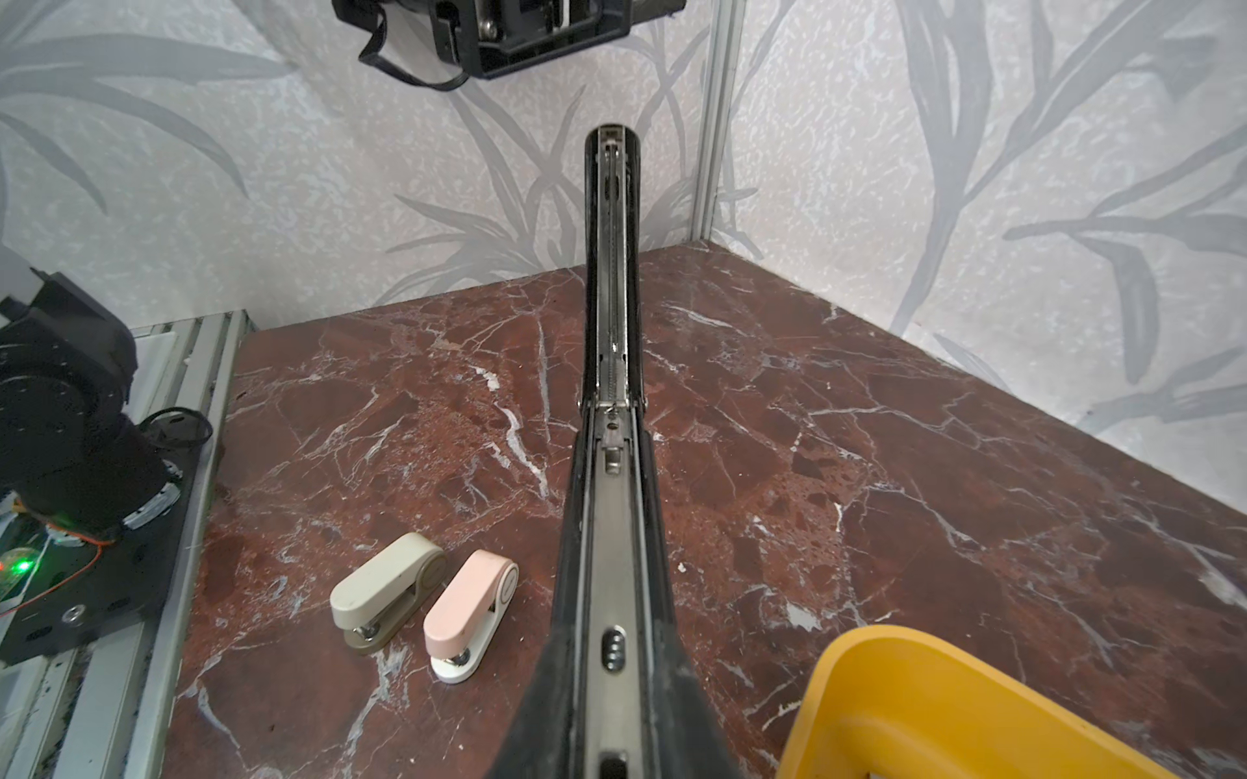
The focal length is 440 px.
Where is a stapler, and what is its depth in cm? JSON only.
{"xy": [378, 596], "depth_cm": 24.7}
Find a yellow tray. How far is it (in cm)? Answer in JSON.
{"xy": [911, 709], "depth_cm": 21.9}
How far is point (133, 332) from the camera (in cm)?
52.4
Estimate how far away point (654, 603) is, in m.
0.078
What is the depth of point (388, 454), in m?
0.378
